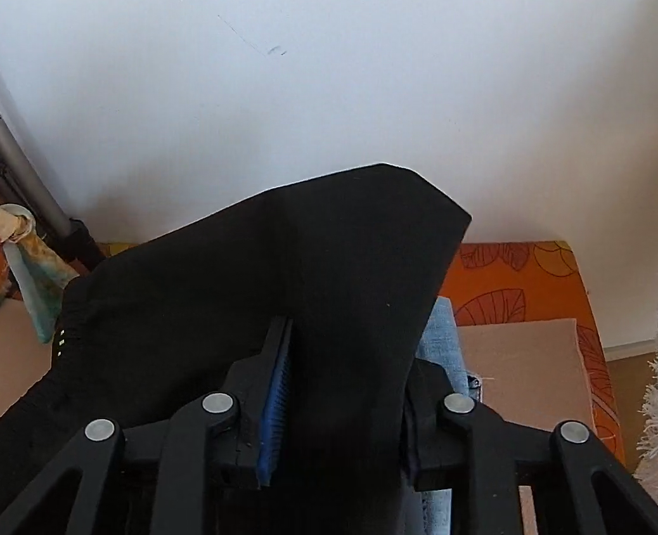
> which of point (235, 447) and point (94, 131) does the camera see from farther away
point (94, 131)
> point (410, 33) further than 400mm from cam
Nope.
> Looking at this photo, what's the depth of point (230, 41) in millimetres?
201
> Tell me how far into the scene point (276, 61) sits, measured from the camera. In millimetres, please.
213
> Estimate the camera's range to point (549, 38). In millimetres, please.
186
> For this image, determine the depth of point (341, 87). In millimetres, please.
228
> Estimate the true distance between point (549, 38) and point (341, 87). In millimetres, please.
140
